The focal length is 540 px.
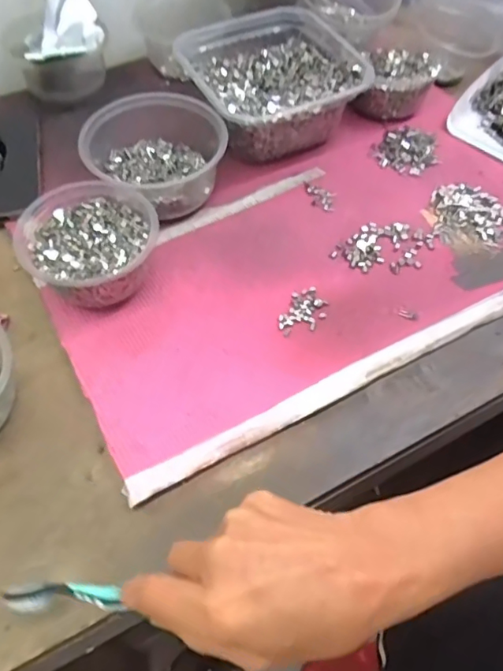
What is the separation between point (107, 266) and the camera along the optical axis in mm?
431

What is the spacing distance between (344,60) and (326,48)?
0.033 m

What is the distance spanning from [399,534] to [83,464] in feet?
0.818

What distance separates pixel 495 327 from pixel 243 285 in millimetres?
229

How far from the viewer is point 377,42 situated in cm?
65.4

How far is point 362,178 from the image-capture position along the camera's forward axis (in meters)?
0.570

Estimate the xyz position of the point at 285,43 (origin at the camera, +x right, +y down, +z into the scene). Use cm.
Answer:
(4.0, -33.8, 63.0)

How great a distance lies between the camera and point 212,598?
0.231 meters

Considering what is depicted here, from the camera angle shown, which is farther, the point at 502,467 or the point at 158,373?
the point at 158,373

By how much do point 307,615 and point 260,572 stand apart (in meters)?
0.026

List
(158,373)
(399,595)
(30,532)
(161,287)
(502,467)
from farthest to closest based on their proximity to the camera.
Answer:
(161,287) > (158,373) > (30,532) > (502,467) > (399,595)

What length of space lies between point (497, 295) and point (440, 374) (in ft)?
0.319

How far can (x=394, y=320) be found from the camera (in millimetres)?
474

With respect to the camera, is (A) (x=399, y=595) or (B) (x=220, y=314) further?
(B) (x=220, y=314)

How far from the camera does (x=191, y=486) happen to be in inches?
15.65

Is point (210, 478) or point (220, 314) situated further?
point (220, 314)

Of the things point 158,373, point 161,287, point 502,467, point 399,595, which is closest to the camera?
point 399,595

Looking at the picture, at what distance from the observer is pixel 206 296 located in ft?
1.583

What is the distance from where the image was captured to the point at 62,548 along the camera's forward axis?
0.374 meters

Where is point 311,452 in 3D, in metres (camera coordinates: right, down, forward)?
(0.047, 0.091, 0.415)

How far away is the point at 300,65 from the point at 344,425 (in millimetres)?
420

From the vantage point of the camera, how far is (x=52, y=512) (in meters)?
0.384

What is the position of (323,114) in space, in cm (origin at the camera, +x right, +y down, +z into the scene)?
(7.2, -22.1, 54.2)
